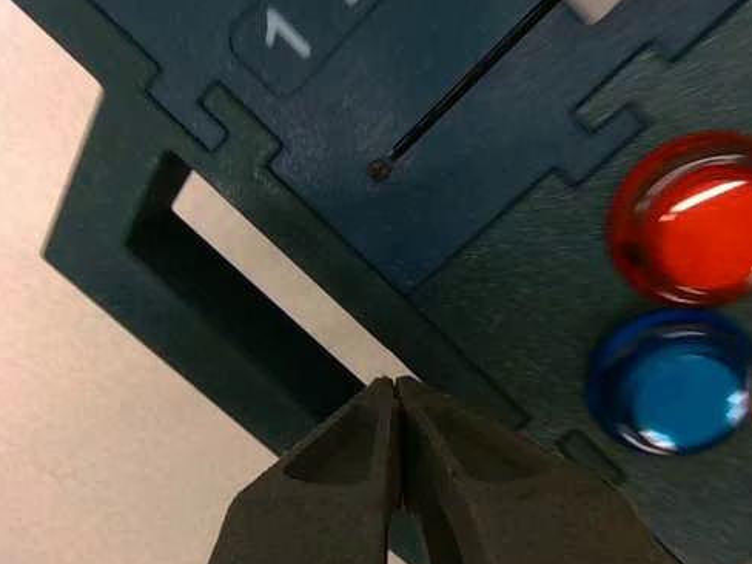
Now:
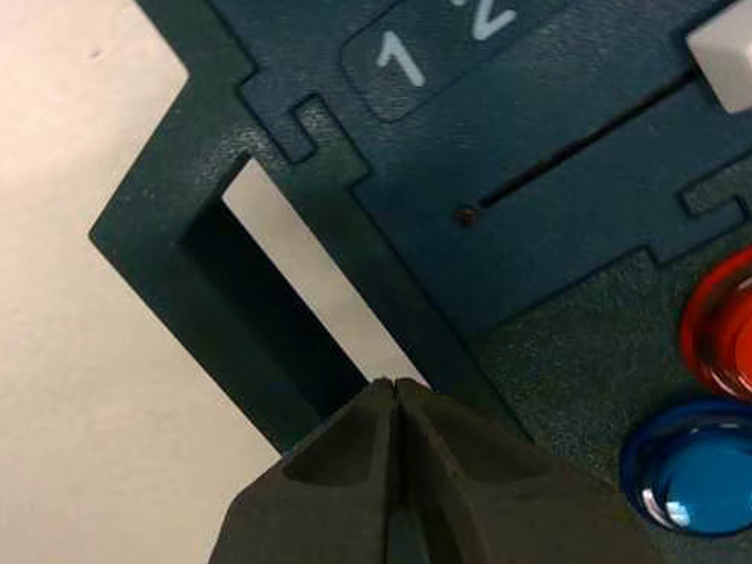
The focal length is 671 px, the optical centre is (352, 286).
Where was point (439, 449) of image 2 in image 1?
on the gripper
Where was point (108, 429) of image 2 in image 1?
[14, 501]
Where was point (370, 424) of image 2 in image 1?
on the gripper
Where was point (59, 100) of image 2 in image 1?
out of view
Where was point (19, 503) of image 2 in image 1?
out of view
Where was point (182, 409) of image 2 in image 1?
[75, 474]
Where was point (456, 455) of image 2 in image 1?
on the gripper
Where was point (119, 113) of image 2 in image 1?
out of view
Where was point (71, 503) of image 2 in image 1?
out of view
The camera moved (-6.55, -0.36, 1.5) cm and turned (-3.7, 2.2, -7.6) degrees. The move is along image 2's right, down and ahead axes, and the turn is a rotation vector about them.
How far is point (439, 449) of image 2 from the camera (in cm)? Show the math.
Match in image 1: it moves with the camera, so can't triangulate
Estimated depth ≈ 9.9 cm
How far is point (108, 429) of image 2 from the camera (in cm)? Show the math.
Match in image 1: (14, 501)
Lens distortion: small
Corrected for the turn = (14, 501) rotated by (3.7, -2.2, 7.6) degrees = (-36, 410)
Shift in x = -36 - 108 = -144 px
Pixels from centre = -36 - 352 = -388 px
Depth = (focal length × move right - pixels from centre × move ahead) / shift = (671 × (-6.55) - (-388) × 1.5) / (-144) = (-4395.05 - (-582)) / (-144) = -3813.05 / (-144) = 26.5 cm
